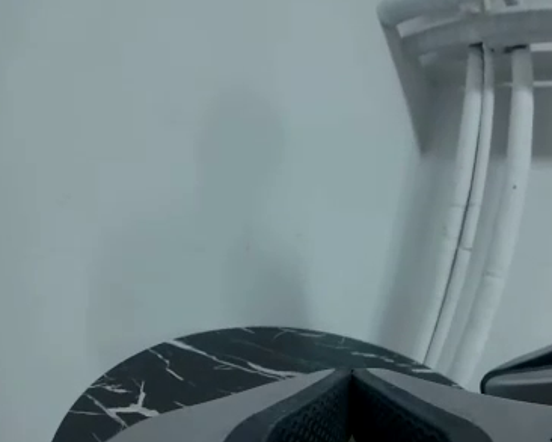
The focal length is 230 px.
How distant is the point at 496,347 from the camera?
19.90 inches

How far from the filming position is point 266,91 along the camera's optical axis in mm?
605

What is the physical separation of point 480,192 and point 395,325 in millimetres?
685

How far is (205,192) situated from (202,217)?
0.06m

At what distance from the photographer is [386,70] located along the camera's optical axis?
80.4 centimetres

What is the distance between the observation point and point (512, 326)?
0.48 m

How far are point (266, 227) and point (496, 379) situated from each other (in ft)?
1.93

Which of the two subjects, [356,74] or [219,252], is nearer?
[219,252]

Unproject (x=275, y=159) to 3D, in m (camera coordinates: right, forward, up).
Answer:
(-0.005, 0.635, 0.169)

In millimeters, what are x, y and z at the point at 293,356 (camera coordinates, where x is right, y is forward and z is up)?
(28, 491, -325)

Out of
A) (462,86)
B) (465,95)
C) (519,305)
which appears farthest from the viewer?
(462,86)

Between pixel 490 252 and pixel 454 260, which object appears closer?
pixel 490 252

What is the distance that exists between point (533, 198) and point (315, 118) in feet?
2.81

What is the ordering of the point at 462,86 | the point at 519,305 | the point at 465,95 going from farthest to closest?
the point at 462,86, the point at 465,95, the point at 519,305

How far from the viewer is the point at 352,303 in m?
0.81

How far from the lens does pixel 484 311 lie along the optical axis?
468 mm

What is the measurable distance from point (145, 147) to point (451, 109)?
1.23 meters

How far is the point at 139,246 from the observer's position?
1.618ft

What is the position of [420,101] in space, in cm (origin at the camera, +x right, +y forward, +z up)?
(65.9, 92.9, 62.1)

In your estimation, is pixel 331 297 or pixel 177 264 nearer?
pixel 177 264

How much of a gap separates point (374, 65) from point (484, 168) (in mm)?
573

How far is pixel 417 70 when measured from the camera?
898mm

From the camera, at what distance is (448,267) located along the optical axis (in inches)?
23.76
